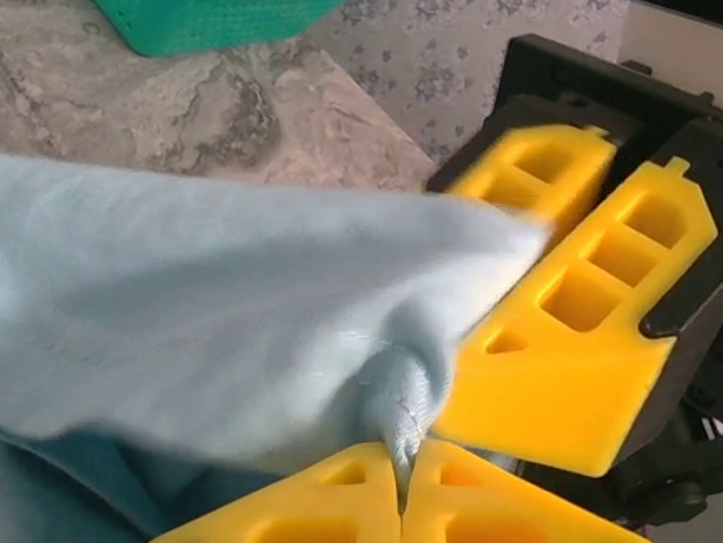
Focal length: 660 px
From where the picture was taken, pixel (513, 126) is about 14 cm away.
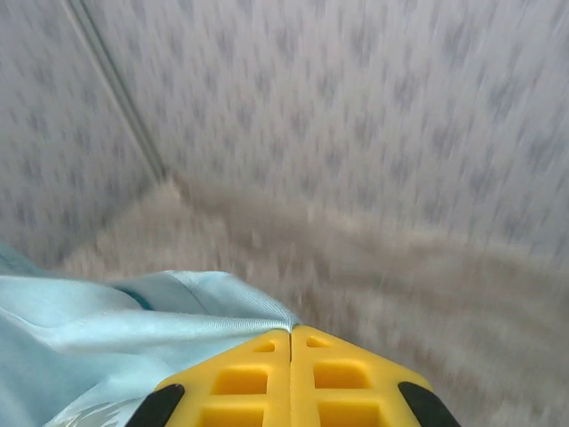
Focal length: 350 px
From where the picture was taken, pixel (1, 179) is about 61 cm away.
